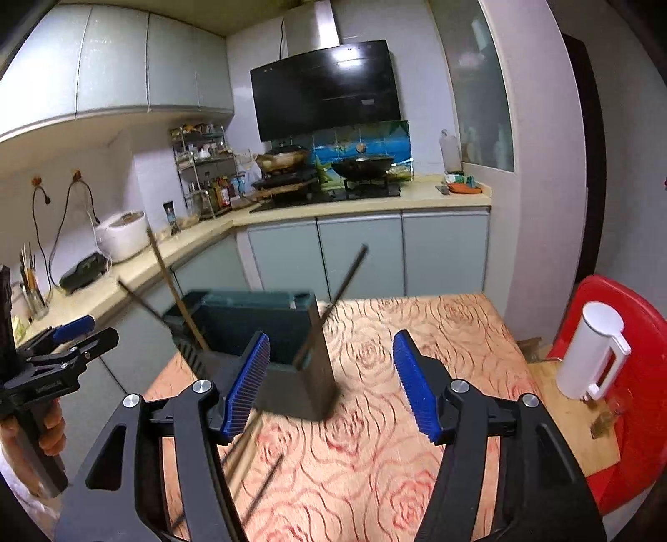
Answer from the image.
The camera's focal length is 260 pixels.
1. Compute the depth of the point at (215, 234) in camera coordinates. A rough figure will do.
The depth is 107 cm.
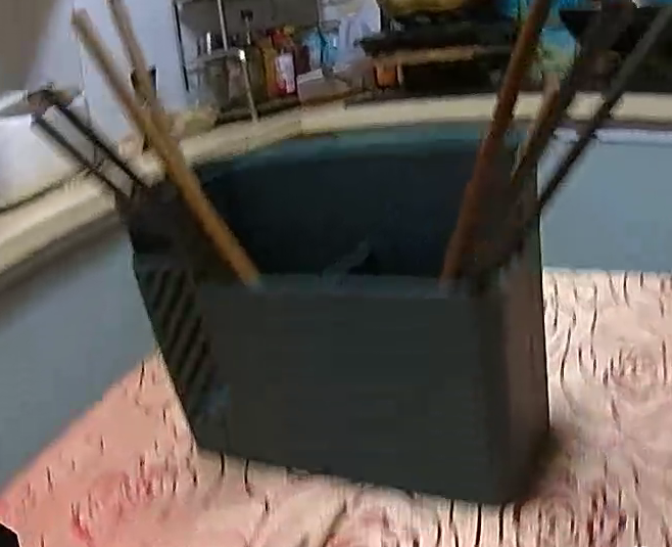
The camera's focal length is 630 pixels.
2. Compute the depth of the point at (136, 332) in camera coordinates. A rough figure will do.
The depth is 96 cm.
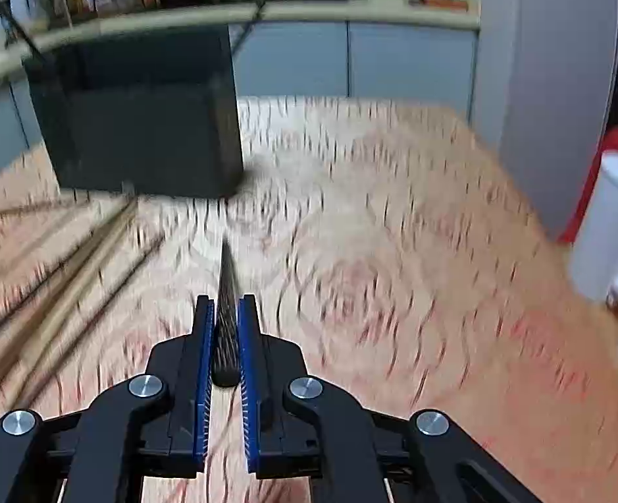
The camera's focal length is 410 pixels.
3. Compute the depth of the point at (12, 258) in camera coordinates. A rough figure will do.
The depth is 30 cm.
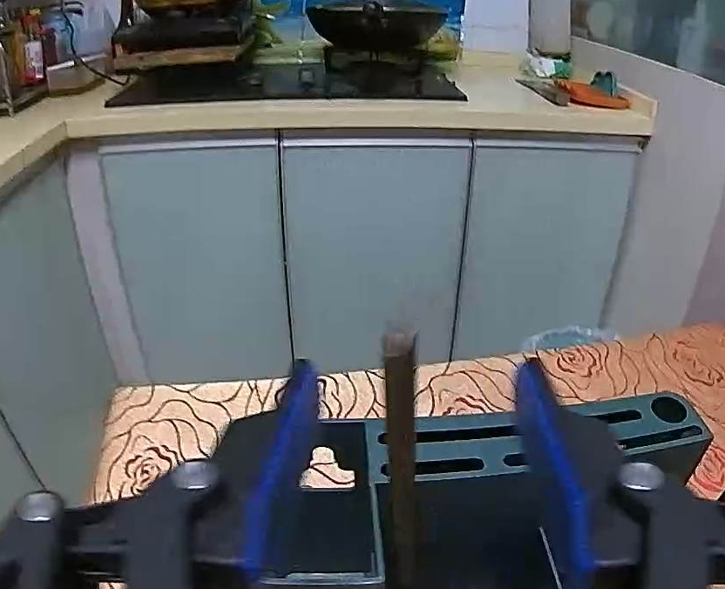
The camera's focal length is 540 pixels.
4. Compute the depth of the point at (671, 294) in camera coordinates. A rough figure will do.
The depth is 94 cm.
